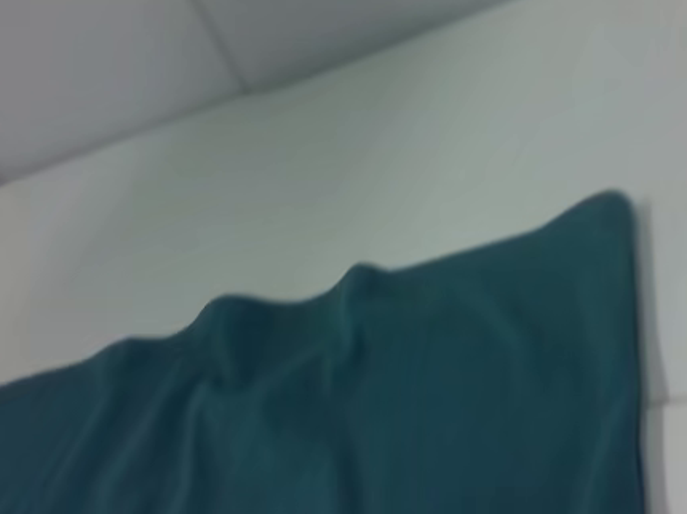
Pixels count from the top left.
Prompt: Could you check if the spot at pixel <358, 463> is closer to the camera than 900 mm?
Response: yes

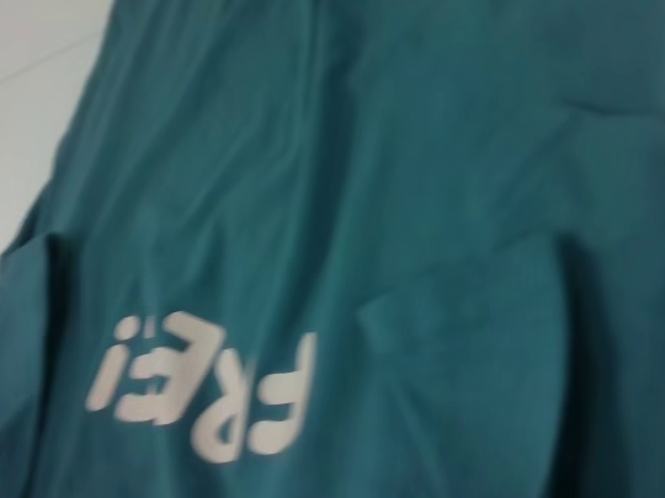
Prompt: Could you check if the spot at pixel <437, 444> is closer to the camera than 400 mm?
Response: yes

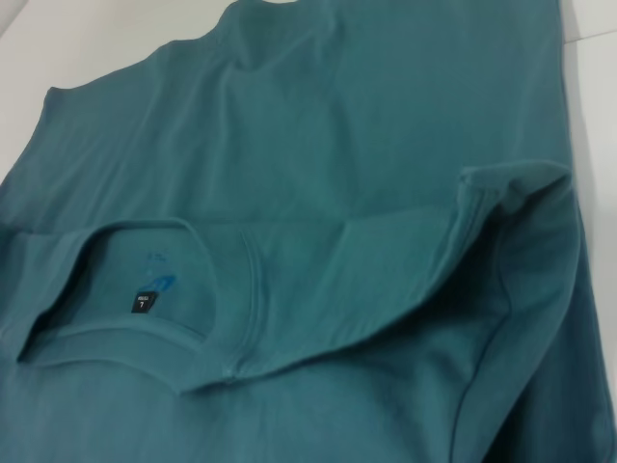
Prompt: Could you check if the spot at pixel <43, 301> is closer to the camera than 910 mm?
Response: yes

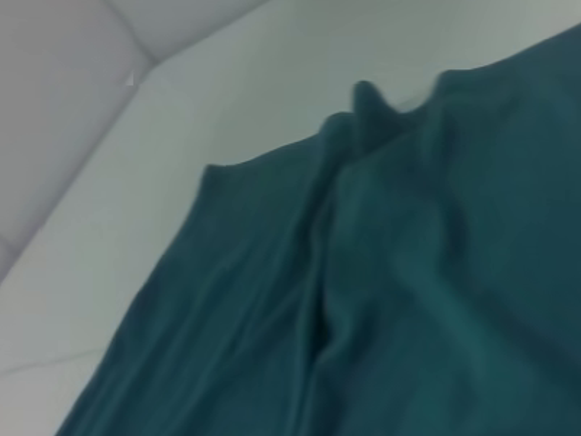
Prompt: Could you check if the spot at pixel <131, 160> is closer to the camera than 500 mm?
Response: no

